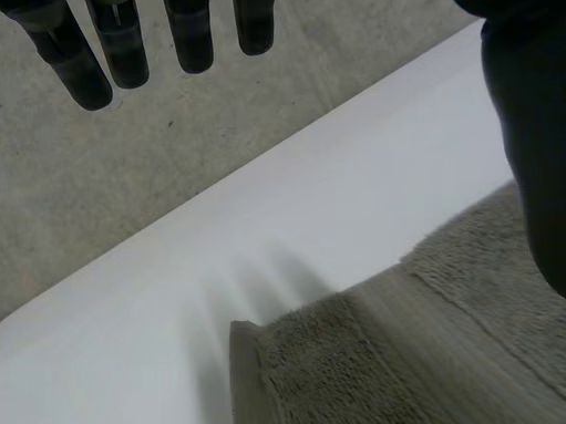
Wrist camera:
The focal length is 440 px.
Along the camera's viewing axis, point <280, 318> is 25.2 cm out.
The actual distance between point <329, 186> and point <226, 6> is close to 31.2 cm.
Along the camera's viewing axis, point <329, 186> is 38.7 cm out.
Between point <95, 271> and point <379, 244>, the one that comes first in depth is point <379, 244>.
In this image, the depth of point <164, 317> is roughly 32.8 cm.
